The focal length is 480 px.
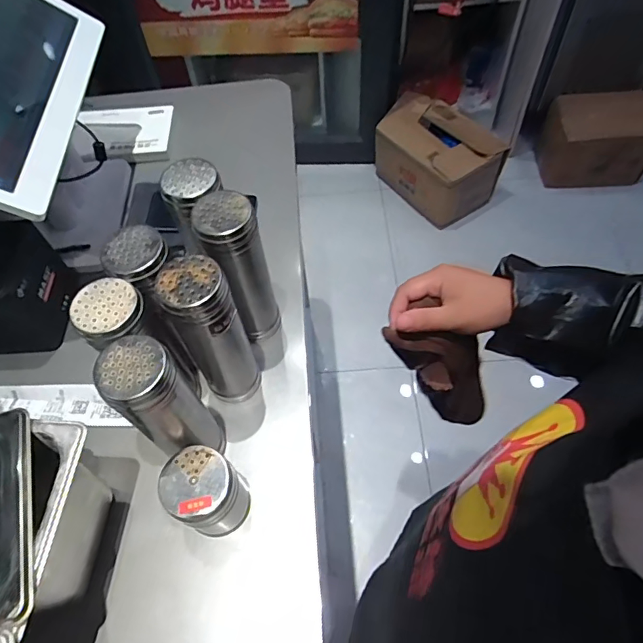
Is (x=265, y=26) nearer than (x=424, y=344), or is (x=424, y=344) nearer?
(x=424, y=344)

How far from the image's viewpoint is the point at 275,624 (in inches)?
18.40

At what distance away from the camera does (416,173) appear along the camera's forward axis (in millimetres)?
1753

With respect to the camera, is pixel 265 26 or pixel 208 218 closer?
pixel 208 218

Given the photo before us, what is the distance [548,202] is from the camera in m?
1.852

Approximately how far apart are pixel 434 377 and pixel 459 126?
1.557m

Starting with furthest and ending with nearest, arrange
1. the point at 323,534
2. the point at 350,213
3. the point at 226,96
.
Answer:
the point at 350,213 → the point at 323,534 → the point at 226,96

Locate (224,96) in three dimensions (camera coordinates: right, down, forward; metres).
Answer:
(-0.197, -0.453, 0.981)

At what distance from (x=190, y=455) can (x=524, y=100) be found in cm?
196.6

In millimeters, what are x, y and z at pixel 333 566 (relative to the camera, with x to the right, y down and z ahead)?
(29, 597, 1155)

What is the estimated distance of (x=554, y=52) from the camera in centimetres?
168.3

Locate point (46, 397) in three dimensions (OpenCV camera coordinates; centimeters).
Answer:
(-34.3, 9.5, 58.8)

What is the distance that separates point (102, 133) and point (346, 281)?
41.30 inches

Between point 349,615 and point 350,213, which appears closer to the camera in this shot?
point 349,615

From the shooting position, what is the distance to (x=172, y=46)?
1.696m

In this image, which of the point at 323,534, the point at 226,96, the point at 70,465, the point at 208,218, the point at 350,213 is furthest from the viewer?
the point at 350,213

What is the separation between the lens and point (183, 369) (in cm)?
56.8

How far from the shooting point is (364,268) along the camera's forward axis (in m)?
1.805

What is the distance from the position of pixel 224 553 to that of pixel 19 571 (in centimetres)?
19.6

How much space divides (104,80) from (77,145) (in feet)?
4.160

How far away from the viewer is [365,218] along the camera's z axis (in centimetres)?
189.3

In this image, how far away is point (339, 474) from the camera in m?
1.350

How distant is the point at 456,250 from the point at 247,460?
4.964 feet
